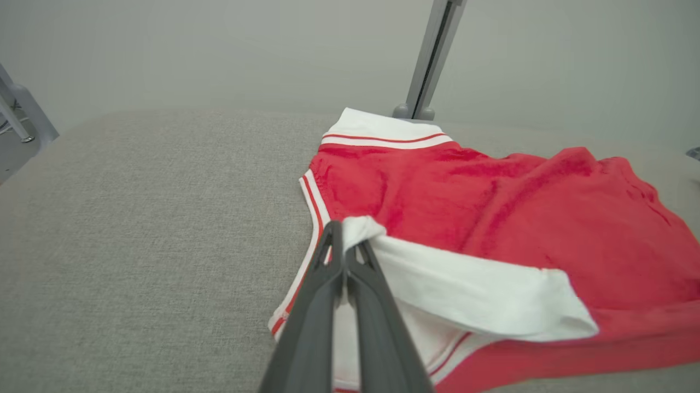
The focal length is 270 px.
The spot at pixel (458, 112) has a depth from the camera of 73 centimeters.
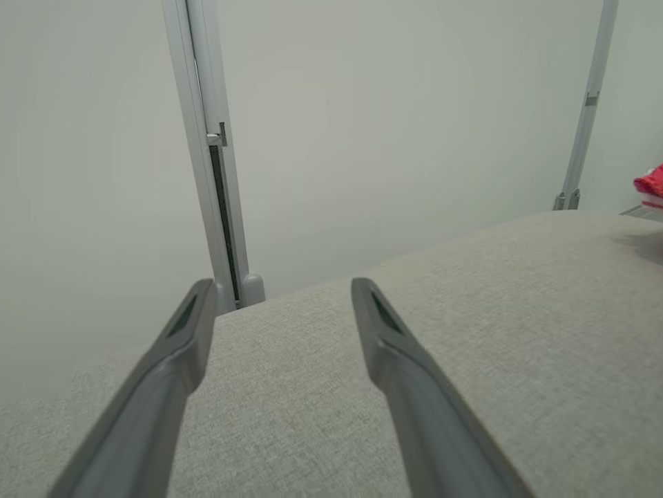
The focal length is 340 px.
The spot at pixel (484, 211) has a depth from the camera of 92 centimeters.
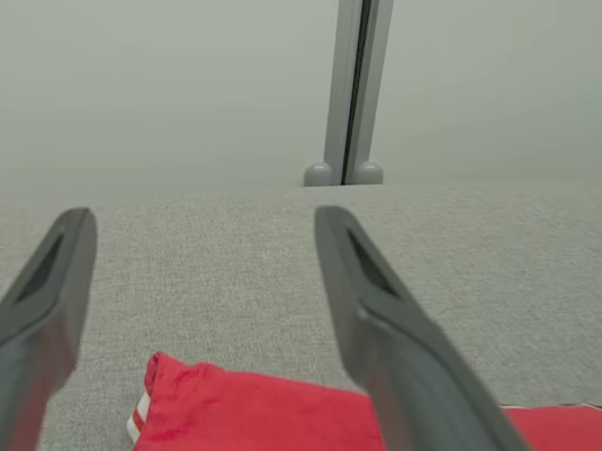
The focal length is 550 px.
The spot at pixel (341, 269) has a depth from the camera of 9 centimeters.
